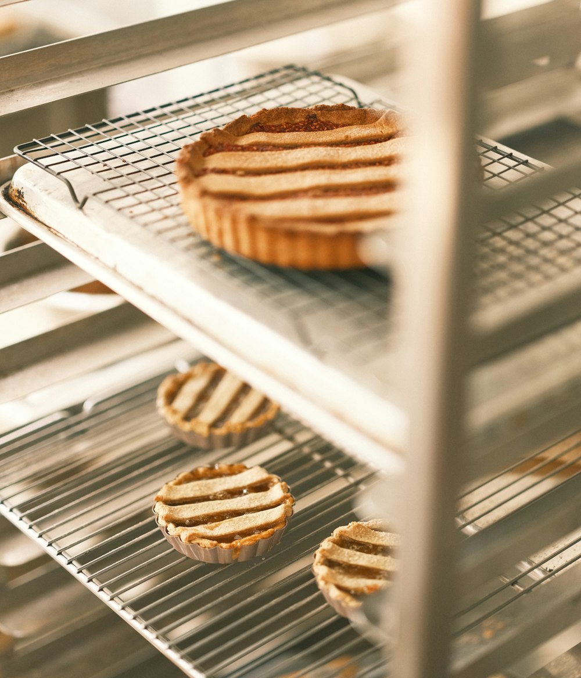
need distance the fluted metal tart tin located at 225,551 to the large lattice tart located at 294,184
35.3cm
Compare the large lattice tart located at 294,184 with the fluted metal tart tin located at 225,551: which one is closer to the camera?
the large lattice tart
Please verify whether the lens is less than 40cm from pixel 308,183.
nope
